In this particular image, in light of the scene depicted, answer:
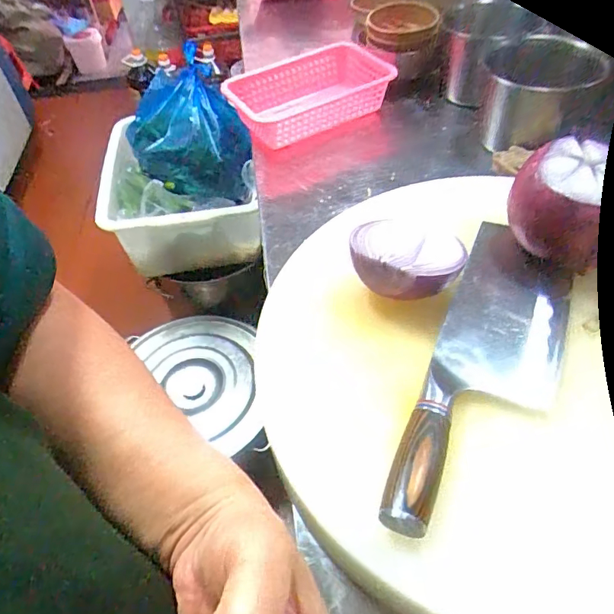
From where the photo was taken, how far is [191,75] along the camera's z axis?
1068 millimetres

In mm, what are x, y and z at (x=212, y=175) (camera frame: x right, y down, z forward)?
(-225, -315, 1162)

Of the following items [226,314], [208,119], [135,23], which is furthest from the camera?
[135,23]

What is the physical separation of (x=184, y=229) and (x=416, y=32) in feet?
2.089

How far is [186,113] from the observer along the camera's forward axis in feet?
3.514

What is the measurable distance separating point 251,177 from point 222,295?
1.094ft

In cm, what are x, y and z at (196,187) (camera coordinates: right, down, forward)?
(-26.1, -28.3, 114.4)

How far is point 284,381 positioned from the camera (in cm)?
47.3

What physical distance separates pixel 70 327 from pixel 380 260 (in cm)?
23.0

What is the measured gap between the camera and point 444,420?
0.340 meters

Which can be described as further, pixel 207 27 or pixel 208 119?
pixel 207 27

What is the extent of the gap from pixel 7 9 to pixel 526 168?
2.661 meters

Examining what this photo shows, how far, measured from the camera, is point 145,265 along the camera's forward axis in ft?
4.033

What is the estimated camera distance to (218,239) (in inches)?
44.29

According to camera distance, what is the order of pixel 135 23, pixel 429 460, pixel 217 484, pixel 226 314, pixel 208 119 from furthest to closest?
pixel 135 23
pixel 226 314
pixel 208 119
pixel 429 460
pixel 217 484

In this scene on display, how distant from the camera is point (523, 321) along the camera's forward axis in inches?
15.75

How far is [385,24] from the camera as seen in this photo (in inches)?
26.46

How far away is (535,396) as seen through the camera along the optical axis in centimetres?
36.2

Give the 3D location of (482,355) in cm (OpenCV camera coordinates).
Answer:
(13.8, 3.8, 38.1)

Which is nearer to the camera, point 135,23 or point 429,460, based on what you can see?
point 429,460

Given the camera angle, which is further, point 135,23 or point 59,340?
point 135,23

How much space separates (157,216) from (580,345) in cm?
90.7

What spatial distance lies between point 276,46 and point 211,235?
1.951 feet
